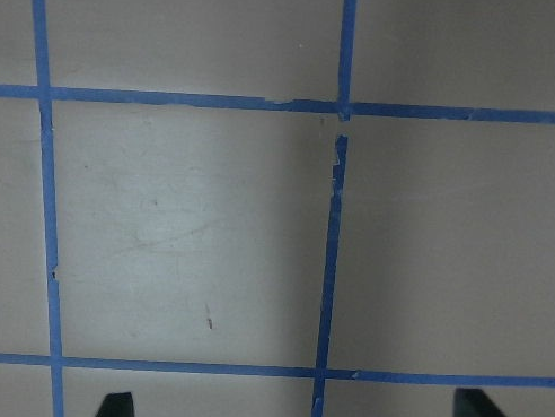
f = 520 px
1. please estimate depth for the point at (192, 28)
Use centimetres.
Approx. 40.6 centimetres.
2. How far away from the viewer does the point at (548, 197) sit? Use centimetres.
Approx. 45.3 centimetres.
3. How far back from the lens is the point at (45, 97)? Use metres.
Approx. 0.412 metres.
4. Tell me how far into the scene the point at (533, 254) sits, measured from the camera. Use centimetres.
Approx. 46.5 centimetres.
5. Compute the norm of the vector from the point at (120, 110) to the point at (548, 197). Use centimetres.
Approx. 36.4 centimetres.
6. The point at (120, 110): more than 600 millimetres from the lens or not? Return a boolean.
False
